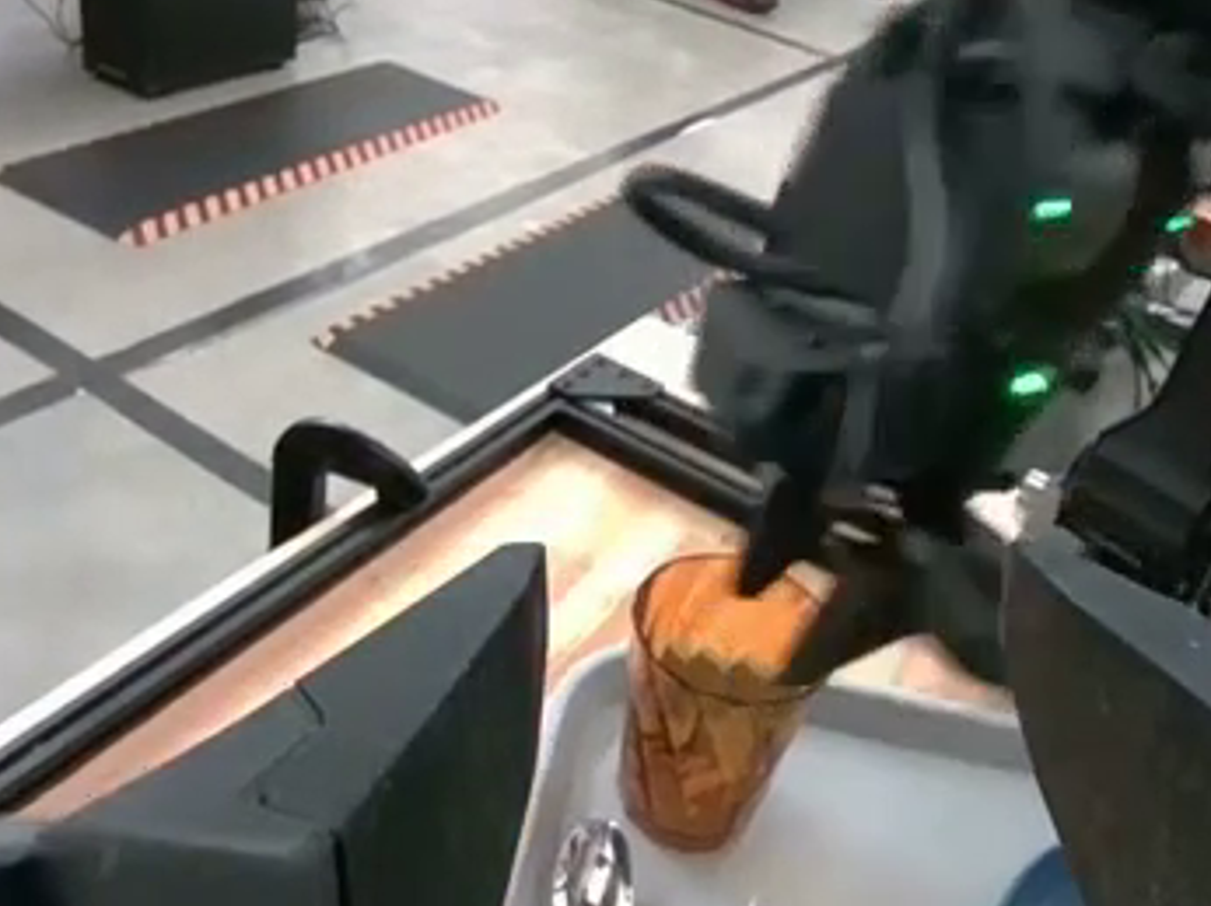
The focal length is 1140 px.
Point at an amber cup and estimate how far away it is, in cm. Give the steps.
Location: (715, 711)
Opposite edges: (630, 696), (804, 711)
Size in pixels = sqrt((804 - 630)**2 + (711 - 696)**2) = 175 px
Physical size ~ 7.6 cm
Distance = focal length * physical size / size in pixels = 1140 * 7.6 / 175 = 49.5 cm
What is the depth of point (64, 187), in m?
2.772
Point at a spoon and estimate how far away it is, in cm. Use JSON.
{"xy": [596, 858], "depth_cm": 50.1}
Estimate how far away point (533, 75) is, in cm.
412.9
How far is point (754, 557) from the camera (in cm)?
42.5
